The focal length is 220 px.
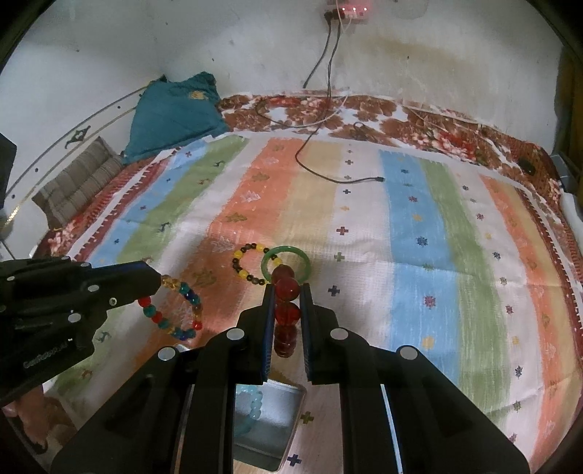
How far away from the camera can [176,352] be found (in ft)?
0.21

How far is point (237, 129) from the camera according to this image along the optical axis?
70.9 cm

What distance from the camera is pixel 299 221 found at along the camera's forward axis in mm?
390

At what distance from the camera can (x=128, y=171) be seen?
591 mm

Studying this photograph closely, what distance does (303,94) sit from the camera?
80.3 cm

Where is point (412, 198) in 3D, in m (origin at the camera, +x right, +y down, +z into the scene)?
(0.254, -0.083, 0.414)

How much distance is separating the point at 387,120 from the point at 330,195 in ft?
1.58

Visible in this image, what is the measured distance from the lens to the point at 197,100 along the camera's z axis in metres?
0.73

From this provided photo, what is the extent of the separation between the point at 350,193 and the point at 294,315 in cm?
36.7

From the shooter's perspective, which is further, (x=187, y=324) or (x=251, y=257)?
(x=251, y=257)

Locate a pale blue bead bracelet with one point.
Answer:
[255,405]

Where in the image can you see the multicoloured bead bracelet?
(179, 310)

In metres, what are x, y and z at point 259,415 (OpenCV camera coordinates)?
(-0.034, 0.196, 0.190)

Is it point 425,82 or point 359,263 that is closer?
point 359,263

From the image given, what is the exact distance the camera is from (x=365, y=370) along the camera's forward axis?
6.0 centimetres

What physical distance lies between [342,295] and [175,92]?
3.490 ft

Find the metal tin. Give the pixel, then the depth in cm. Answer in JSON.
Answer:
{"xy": [291, 419], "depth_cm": 18.5}

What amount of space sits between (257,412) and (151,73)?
1372mm

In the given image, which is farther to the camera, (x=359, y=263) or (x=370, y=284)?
(x=359, y=263)

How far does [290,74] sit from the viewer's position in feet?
2.54
